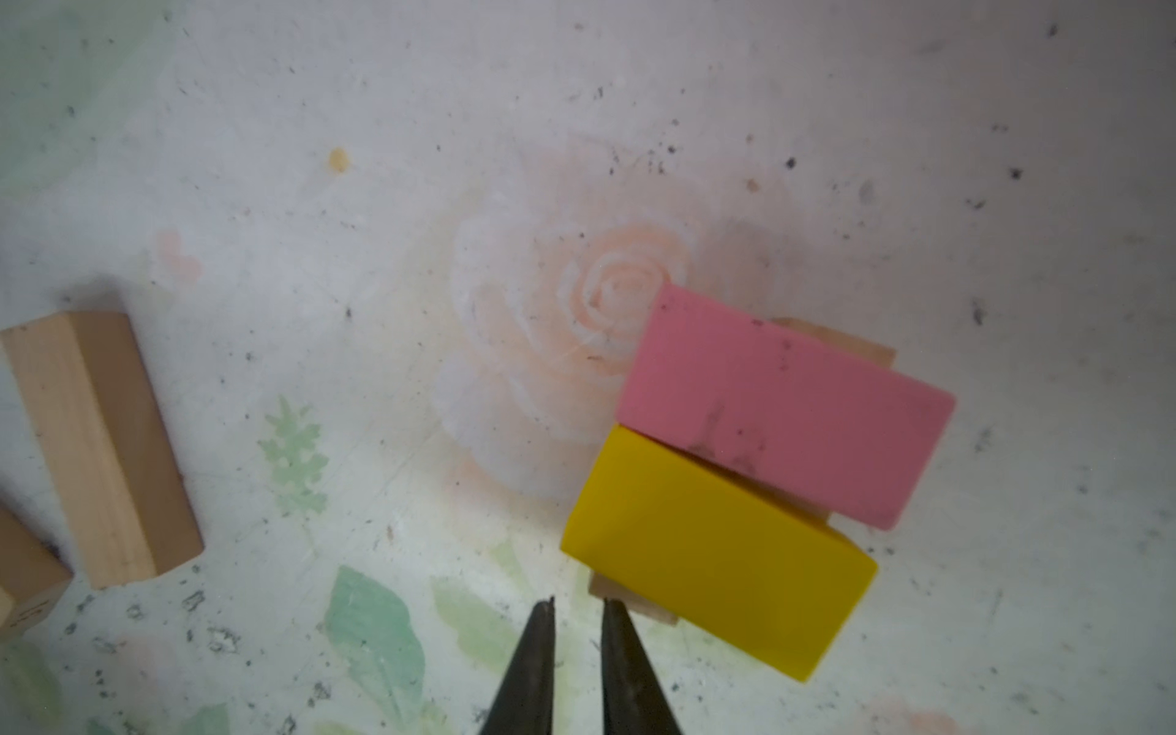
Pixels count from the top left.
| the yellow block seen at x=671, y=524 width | 3.1 cm |
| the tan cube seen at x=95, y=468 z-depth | 11.9 cm |
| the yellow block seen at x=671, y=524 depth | 8.7 cm |
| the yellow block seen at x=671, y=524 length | 6.0 cm |
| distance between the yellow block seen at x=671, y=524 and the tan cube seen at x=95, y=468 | 16.3 cm |
